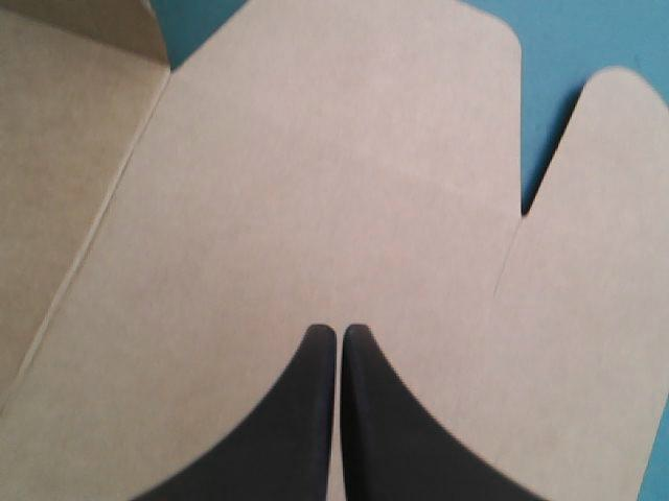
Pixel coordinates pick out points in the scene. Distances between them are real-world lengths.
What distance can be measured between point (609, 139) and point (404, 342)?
153 millimetres

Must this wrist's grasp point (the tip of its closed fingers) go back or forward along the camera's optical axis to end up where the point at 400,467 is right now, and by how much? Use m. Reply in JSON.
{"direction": "back", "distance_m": 0.056}

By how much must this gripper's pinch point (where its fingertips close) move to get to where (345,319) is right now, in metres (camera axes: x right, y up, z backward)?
(0.005, -0.013, -0.126)

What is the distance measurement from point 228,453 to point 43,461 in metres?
0.206

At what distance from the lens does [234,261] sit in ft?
0.806

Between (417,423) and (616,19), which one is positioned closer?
(417,423)

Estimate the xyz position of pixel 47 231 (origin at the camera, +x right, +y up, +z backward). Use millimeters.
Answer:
(-130, -2, -238)

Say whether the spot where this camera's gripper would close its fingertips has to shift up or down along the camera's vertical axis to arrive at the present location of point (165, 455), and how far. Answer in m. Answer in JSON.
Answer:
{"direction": "down", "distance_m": 0.070}

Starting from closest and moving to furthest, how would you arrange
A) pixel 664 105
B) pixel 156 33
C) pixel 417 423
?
1. pixel 417 423
2. pixel 156 33
3. pixel 664 105

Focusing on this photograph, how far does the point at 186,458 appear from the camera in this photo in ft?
0.764

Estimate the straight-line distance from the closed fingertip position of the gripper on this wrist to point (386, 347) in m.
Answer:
0.132

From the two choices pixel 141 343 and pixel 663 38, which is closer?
pixel 141 343

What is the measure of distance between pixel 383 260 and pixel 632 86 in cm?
16.6

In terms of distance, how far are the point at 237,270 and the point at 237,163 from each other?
52 mm

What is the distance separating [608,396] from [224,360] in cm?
18.9

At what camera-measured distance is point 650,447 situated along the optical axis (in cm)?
25.6

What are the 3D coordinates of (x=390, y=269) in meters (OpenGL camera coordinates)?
(0.028, -0.022, -0.254)

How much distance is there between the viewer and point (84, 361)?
233mm

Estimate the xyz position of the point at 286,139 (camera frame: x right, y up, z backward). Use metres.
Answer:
(-0.023, 0.043, -0.255)

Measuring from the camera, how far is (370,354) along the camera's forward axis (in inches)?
4.03

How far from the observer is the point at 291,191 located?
253 millimetres

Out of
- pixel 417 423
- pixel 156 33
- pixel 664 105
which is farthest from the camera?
pixel 664 105

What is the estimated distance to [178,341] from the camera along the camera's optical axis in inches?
9.39

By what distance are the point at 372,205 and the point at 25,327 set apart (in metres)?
0.168

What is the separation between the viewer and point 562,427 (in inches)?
9.96

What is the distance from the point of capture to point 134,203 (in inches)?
9.59
